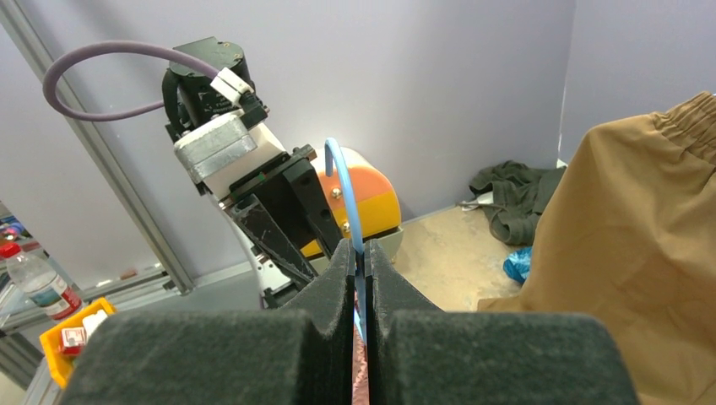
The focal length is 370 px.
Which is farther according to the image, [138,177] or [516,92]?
[516,92]

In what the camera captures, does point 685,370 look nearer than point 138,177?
Yes

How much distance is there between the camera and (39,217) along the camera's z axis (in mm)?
864

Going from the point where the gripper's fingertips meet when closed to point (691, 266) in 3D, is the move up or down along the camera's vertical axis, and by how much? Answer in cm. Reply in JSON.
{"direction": "down", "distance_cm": 3.3}

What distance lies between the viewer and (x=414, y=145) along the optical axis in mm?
890

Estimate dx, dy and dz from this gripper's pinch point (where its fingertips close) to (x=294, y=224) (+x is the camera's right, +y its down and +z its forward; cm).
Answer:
(-5.4, -0.3, 14.0)

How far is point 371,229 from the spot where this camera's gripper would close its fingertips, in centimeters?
58.8

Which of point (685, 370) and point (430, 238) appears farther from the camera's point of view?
point (430, 238)

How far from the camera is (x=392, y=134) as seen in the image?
85.8 cm

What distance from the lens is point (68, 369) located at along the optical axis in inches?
26.24

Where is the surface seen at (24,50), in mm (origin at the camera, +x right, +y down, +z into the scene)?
(-519, -242, 554)

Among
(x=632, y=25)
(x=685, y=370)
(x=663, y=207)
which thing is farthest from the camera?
(x=632, y=25)

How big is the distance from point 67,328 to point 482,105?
1006 millimetres

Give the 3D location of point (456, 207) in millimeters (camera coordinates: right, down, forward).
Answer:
(233, -4, 937)

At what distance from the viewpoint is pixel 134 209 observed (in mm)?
729

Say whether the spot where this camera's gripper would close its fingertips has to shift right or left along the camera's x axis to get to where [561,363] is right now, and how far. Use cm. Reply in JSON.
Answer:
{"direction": "right", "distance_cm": 1.9}

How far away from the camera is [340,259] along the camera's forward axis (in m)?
0.116

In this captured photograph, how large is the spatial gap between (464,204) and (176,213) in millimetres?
680

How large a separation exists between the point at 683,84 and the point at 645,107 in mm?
85

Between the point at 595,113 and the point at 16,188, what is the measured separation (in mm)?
1337

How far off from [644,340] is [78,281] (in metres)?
1.247

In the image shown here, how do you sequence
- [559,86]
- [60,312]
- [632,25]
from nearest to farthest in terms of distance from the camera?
[632,25] → [60,312] → [559,86]

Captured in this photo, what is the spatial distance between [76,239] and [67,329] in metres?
0.310

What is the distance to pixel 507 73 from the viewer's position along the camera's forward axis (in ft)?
2.811

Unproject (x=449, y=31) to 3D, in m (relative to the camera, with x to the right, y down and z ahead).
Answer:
(0.180, -0.376, 0.774)

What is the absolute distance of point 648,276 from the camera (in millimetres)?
359

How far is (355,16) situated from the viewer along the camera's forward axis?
2.338 ft
